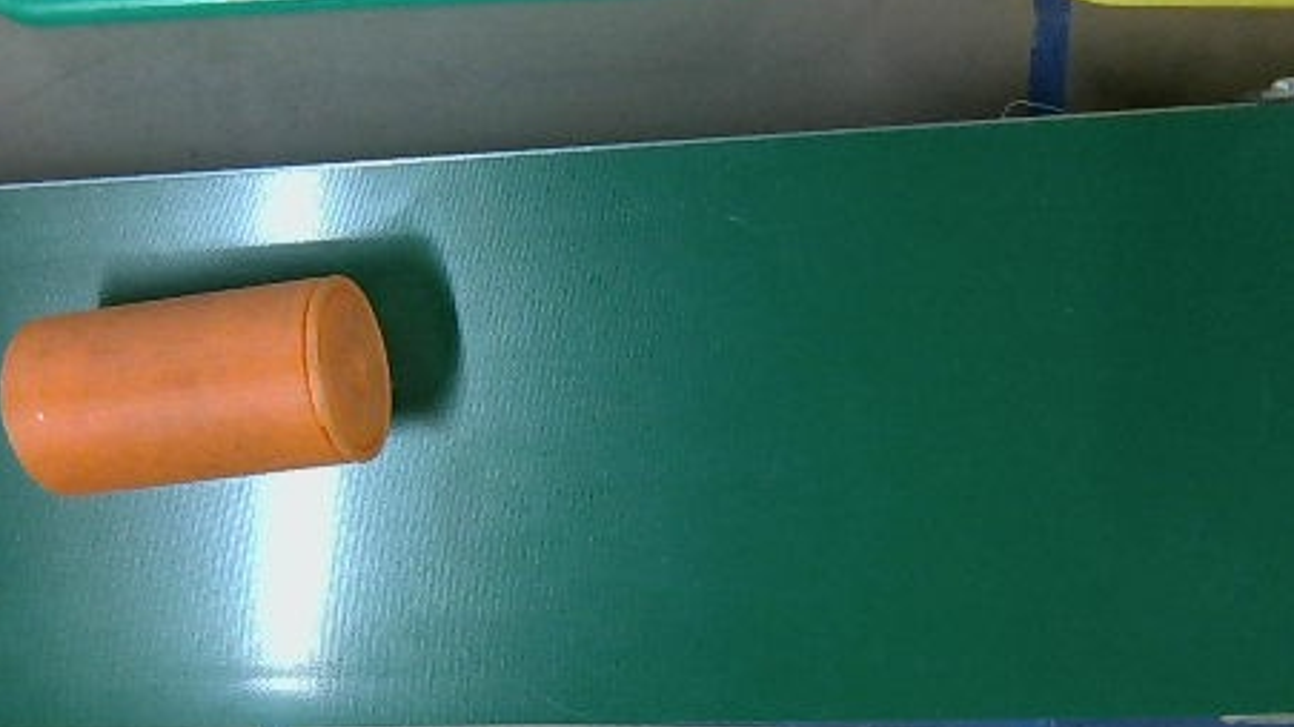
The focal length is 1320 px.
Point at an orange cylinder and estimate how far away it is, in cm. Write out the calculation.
Location: (261, 379)
Opposite edges: (5, 415), (385, 363)
Size in pixels = √((385 − 5)² + (415 − 363)²) = 384 px
Physical size ≈ 9.0 cm
Depth = focal length × physical size ÷ size in pixels = 1320 × 9.0 ÷ 384 = 30.9 cm
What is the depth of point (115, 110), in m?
0.40
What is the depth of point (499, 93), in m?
0.39
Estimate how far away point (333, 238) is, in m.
0.33
